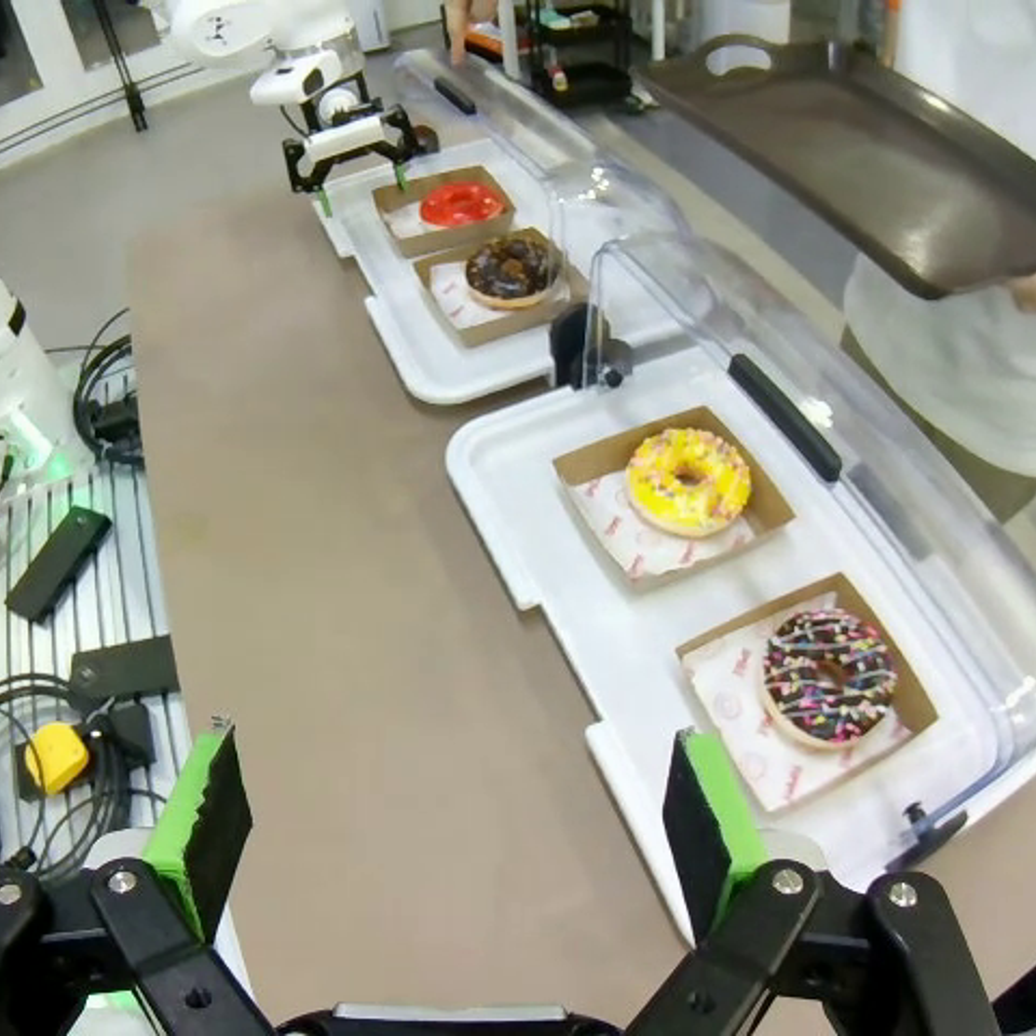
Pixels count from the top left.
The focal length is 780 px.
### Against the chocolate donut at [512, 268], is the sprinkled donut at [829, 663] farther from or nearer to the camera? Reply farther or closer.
closer

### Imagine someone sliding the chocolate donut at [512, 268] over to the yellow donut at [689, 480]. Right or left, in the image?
right

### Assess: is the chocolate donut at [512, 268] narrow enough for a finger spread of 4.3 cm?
no

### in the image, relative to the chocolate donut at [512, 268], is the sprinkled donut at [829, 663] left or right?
right

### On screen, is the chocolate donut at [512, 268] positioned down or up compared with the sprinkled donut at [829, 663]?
up

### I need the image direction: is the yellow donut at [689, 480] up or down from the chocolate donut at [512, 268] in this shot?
down

